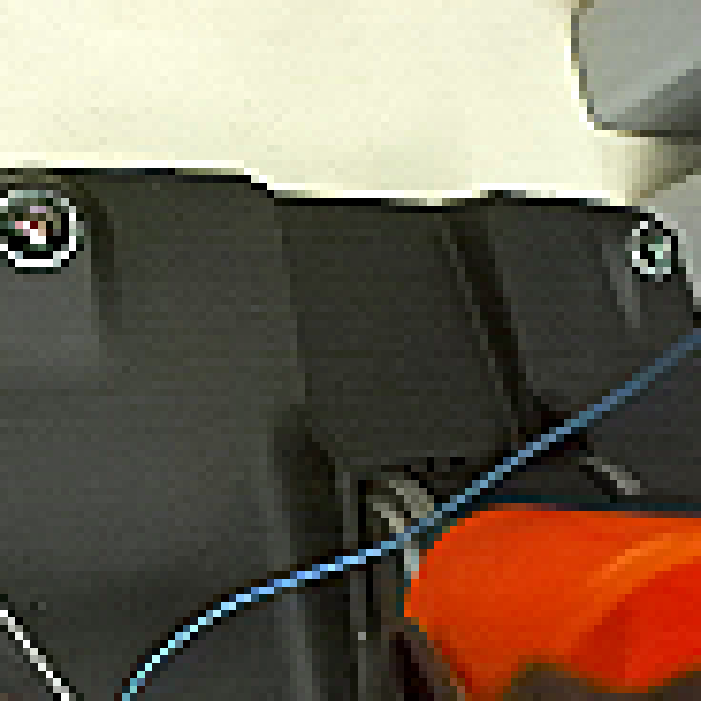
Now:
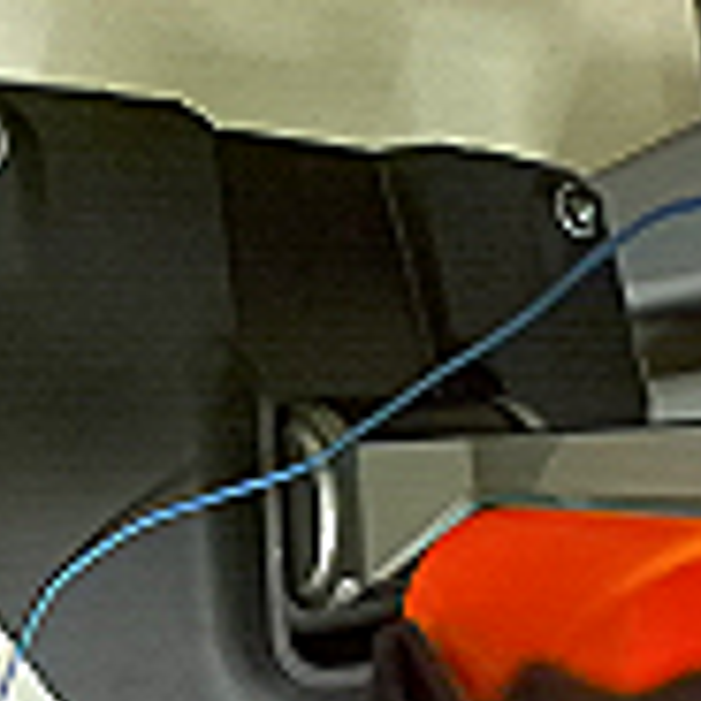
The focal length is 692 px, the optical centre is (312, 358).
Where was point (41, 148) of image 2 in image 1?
[114, 230]
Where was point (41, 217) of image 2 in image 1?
[115, 299]
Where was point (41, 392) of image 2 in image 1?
[121, 474]
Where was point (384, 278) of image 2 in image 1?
[455, 334]
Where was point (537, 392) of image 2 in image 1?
[627, 452]
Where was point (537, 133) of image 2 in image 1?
[598, 169]
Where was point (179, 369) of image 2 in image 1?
[254, 443]
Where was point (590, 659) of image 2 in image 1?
on the gripper
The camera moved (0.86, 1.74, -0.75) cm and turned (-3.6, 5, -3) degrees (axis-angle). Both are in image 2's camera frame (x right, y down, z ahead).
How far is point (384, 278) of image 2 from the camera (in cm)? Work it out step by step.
Same point in image 1: (455, 334)
Lens distortion: small
Corrected for the turn = (455, 334) rotated by (3.6, -5, 3) degrees = (396, 297)
Disparity in y = 297 - 278 = 19 px
Pixels from centre = 297 - 358 = -61 px
Depth = (focal length · move down - pixels from centre · move ahead) / disparity = (692 · 1.74 - (-61) · (-0.75)) / 19 = (1204.08 - 45.75) / 19 = 1158.33 / 19 = 61.0 cm
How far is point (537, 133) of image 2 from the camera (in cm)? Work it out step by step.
Same point in image 1: (598, 169)
Lens distortion: small
Corrected for the turn = (598, 169) rotated by (3.6, -5, 3) degrees = (544, 142)
Disparity in y = 142 - 133 = 9 px, too small to triangulate
Depth ≈ 107.8 cm
